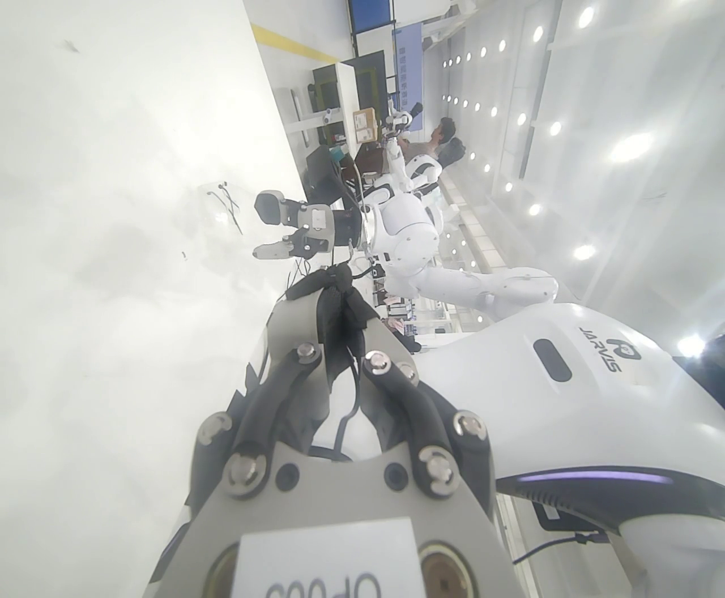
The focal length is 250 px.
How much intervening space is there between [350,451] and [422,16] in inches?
275.93

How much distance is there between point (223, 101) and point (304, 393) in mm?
557

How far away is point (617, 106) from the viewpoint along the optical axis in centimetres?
337.2

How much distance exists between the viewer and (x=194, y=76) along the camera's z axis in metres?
0.382

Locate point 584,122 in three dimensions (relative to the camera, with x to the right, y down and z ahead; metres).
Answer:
(3.508, -2.607, 3.765)

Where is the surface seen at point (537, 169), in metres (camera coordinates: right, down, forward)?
(3.393, -2.305, 4.551)

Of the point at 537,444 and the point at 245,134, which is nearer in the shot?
the point at 537,444

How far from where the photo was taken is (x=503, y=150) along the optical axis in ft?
16.941

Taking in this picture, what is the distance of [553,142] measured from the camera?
13.904 feet

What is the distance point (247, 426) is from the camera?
0.070 meters

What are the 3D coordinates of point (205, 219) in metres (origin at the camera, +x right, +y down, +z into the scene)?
(-0.217, -0.118, 0.384)

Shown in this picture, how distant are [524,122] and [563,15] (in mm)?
1336

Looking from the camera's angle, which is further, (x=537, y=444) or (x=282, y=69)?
(x=282, y=69)

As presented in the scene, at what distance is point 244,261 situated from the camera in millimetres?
466

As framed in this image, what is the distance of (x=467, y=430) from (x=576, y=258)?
5535mm

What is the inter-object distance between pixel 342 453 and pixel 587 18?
6.183 metres

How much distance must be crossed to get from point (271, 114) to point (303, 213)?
15.88 inches

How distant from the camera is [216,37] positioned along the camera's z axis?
0.436m

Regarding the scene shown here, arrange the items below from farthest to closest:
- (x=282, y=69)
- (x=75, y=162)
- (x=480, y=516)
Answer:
(x=282, y=69), (x=75, y=162), (x=480, y=516)

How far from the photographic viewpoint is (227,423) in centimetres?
7.6

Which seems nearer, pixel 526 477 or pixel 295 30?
pixel 526 477

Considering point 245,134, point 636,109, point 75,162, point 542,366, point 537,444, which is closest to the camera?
point 75,162

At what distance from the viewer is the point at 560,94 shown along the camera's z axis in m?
4.027
